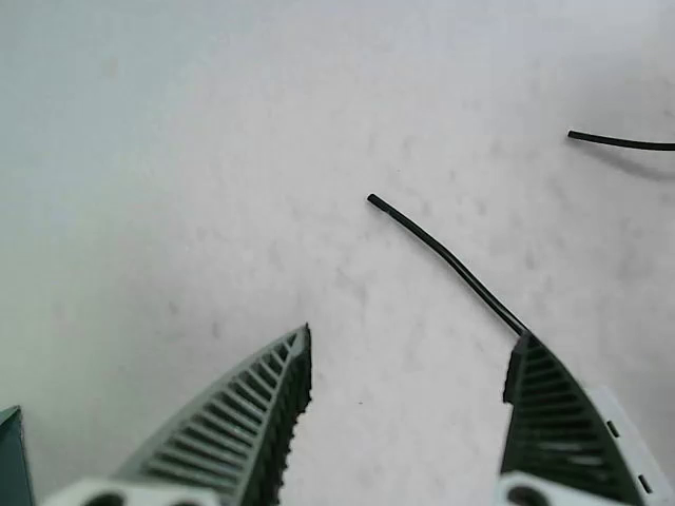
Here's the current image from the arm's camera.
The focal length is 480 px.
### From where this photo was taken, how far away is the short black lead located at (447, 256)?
24.0 cm

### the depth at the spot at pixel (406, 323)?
24.0 cm

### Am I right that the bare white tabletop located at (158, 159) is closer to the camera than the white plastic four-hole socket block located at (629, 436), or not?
nope

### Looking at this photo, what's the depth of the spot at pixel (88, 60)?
34.9 cm

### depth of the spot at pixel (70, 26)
36.5 cm

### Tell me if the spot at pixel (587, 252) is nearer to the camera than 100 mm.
nope

